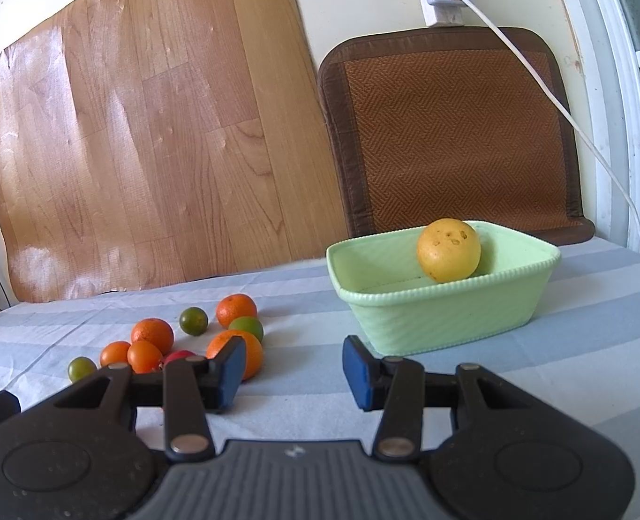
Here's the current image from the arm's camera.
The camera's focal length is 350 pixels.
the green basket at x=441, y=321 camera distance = 21 centimetres
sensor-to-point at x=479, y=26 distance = 38 centimetres
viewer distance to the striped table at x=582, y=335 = 20 centimetres
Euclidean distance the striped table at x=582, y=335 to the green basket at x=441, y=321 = 11 centimetres
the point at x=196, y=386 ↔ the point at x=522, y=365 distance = 20 centimetres
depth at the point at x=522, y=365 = 19 centimetres
